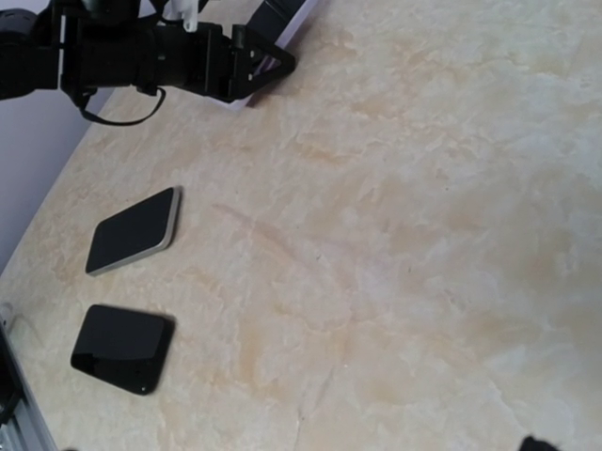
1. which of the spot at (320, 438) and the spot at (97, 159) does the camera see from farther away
the spot at (97, 159)
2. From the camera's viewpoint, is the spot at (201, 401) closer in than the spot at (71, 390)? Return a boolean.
true
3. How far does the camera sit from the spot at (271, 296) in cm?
roughly 35.9 centimetres
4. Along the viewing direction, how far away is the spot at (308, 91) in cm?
roughly 44.4 centimetres
